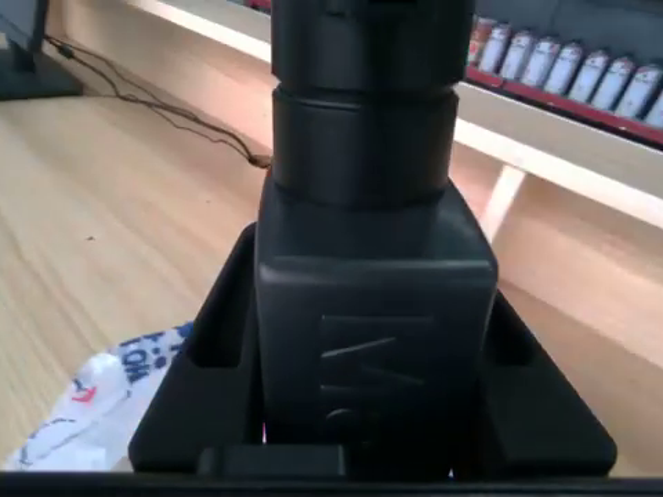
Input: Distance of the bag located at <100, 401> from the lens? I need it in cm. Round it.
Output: approx. 26 cm
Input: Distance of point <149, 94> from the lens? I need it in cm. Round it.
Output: approx. 79 cm
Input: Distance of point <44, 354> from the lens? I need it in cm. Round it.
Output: approx. 32 cm
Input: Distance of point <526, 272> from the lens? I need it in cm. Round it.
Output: approx. 49 cm
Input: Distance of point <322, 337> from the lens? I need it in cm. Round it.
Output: approx. 7 cm
